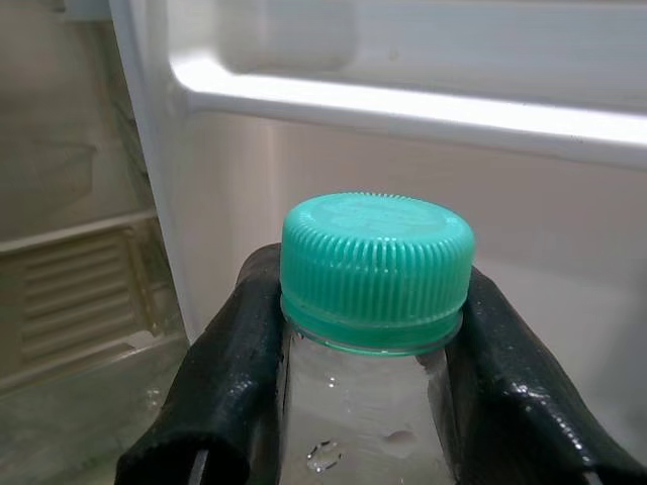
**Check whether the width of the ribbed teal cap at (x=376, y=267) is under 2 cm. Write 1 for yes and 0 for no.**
0

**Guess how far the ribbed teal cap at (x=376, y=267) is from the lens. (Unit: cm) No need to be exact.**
6 cm

